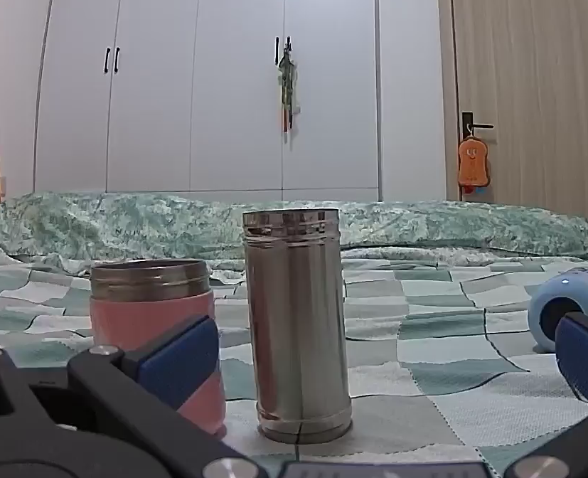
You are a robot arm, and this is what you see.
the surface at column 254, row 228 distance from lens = 33 cm
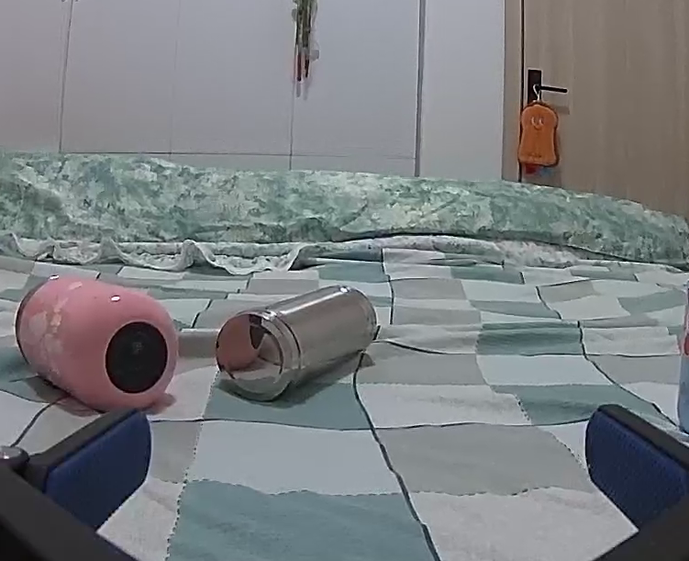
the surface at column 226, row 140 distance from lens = 234 cm
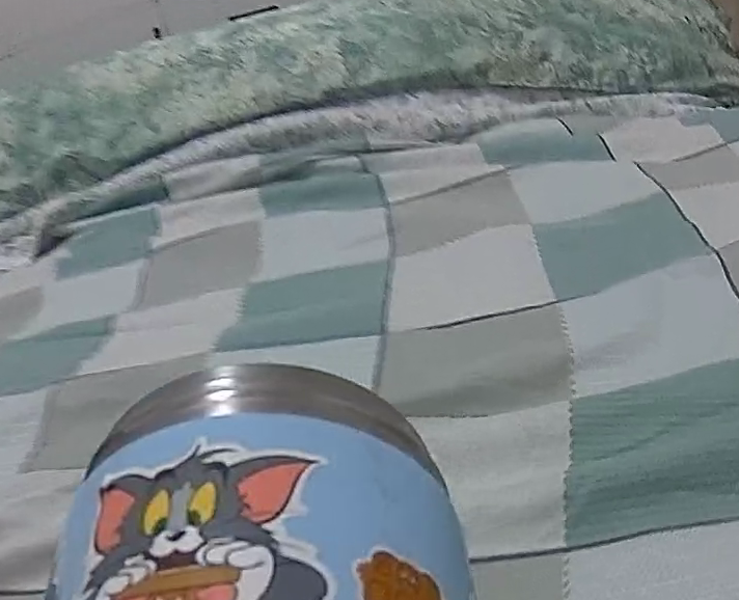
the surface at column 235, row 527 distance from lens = 10 cm
